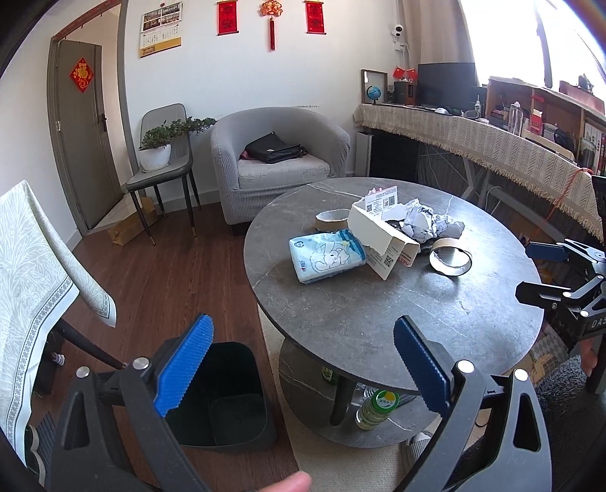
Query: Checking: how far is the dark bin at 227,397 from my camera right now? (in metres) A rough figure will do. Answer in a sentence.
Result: The camera is separated from the dark bin at 227,397 by 0.57 m.
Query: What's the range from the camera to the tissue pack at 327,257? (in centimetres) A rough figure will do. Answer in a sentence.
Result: The distance between the lens and the tissue pack at 327,257 is 24 cm.
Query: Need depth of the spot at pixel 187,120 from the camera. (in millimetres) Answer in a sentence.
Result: From the lens, the spot at pixel 187,120 is about 1156 mm away.
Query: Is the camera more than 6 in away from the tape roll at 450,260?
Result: yes
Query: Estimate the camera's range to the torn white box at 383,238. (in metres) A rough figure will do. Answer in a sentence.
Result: The distance from the camera to the torn white box at 383,238 is 0.23 m.
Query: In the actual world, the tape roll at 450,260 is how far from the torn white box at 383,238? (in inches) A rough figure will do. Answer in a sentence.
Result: As the crow flies, the tape roll at 450,260 to the torn white box at 383,238 is 5 in.
